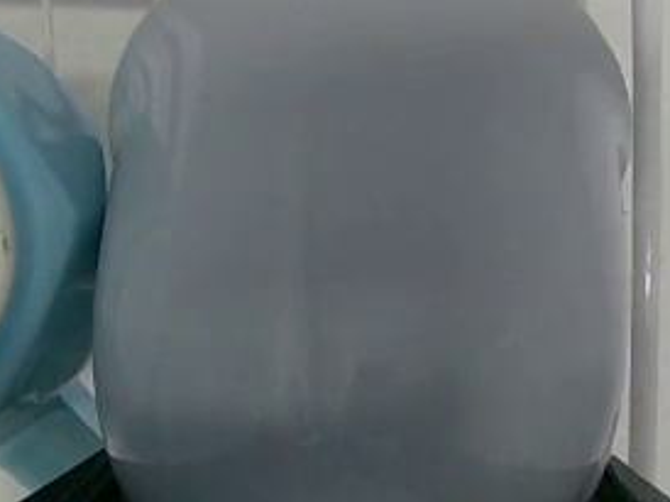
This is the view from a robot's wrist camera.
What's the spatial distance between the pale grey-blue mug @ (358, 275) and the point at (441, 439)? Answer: Around 2 centimetres, point to point.
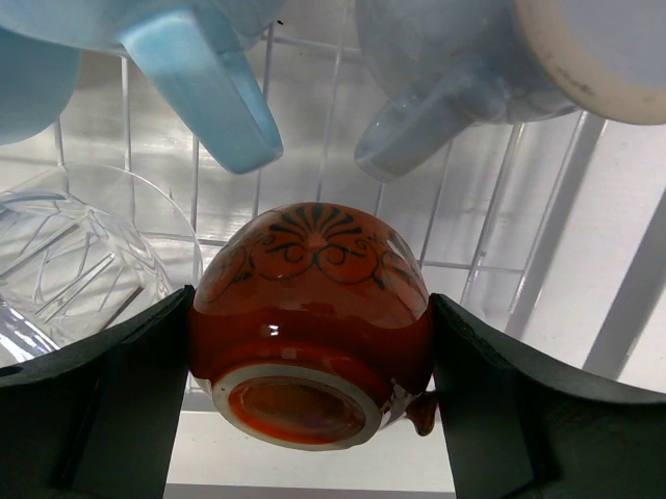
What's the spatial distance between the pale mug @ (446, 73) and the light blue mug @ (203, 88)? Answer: Around 6 centimetres, point to point.
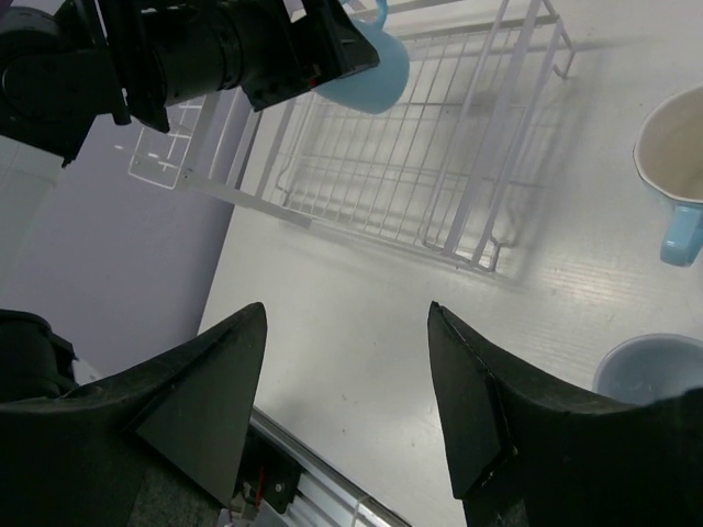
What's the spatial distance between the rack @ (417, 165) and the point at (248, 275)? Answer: Around 36 centimetres, point to point.
